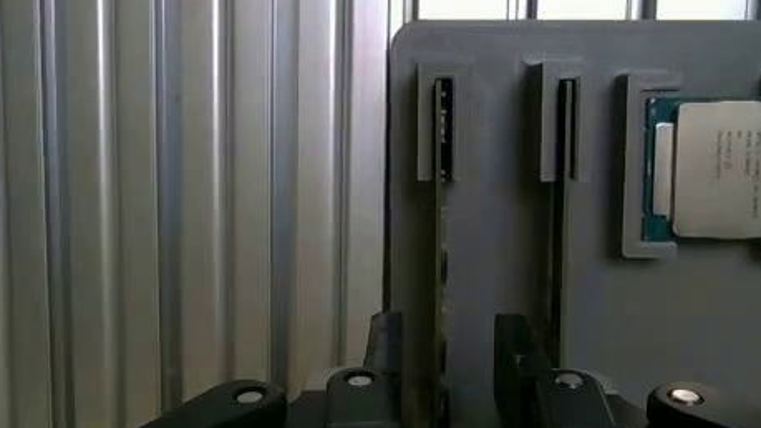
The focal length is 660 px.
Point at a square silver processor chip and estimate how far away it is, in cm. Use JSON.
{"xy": [738, 146], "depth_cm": 19.7}
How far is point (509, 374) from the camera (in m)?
0.131
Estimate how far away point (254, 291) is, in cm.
22.9
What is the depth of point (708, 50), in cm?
21.0
